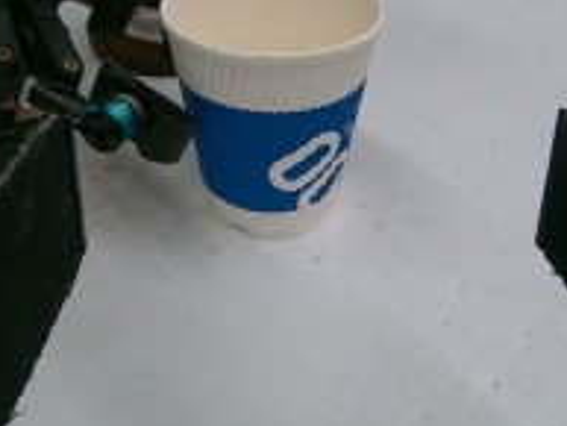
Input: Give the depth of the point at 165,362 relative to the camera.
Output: about 8.7 inches
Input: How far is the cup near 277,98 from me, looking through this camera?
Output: about 8.3 inches
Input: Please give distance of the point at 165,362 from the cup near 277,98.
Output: about 3.9 inches
